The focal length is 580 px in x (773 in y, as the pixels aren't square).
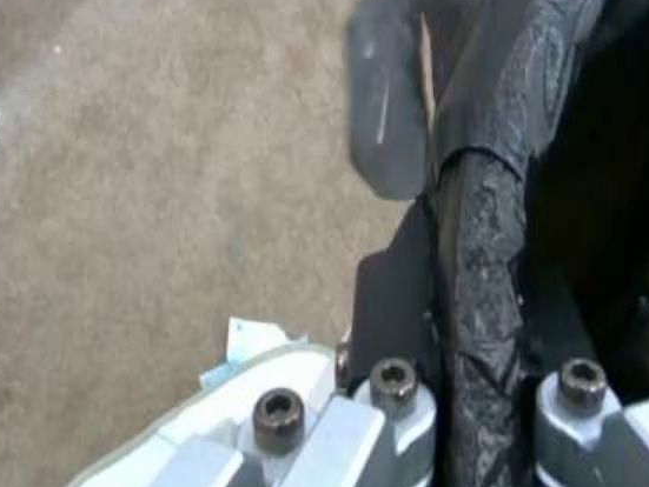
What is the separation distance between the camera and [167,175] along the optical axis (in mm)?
636

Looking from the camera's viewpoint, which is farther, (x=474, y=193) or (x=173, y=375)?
(x=173, y=375)

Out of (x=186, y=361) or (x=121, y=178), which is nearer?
(x=186, y=361)

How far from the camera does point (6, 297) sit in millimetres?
529

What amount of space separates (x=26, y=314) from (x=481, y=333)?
1.698 ft

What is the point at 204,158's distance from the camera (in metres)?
0.66

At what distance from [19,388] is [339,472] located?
0.50m

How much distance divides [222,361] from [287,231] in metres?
0.14

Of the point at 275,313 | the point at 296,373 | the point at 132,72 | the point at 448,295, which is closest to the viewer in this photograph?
the point at 448,295

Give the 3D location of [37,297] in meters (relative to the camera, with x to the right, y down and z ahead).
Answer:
(-0.250, 0.035, 0.537)

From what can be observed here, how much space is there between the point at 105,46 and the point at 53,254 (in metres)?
0.22

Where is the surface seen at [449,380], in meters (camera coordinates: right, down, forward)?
(0.021, 0.017, 0.094)

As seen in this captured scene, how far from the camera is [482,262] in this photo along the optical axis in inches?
3.80

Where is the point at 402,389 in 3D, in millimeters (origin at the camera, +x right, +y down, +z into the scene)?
(12, 17, 88)

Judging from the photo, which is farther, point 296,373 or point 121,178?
point 121,178

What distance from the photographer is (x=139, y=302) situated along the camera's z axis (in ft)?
1.85

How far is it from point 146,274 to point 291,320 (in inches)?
5.69

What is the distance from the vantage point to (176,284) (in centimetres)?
58.3

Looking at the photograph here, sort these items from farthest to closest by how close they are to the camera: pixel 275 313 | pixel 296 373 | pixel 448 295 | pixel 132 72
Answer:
pixel 132 72, pixel 275 313, pixel 296 373, pixel 448 295

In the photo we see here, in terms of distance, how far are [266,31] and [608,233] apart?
66.7 centimetres

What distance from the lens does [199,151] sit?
2.174 ft

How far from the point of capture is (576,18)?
0.350 ft

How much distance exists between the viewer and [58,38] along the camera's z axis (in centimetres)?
67.1
